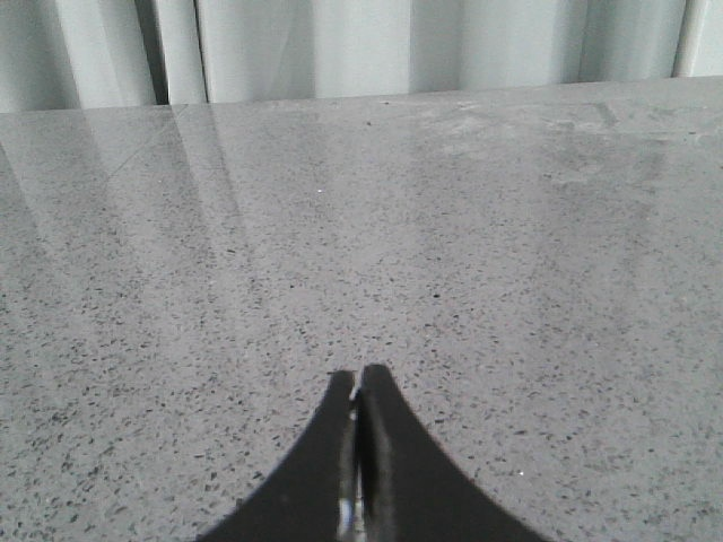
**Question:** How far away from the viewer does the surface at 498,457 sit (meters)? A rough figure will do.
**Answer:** 0.19 m

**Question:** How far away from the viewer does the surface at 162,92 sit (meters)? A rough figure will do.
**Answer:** 0.65 m

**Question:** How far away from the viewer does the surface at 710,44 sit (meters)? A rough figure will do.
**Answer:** 0.60 m

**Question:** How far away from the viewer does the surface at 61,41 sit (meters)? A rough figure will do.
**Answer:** 0.62 m

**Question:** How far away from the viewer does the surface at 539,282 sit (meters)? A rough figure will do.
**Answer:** 0.28 m

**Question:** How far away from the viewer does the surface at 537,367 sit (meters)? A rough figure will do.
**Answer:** 0.23 m

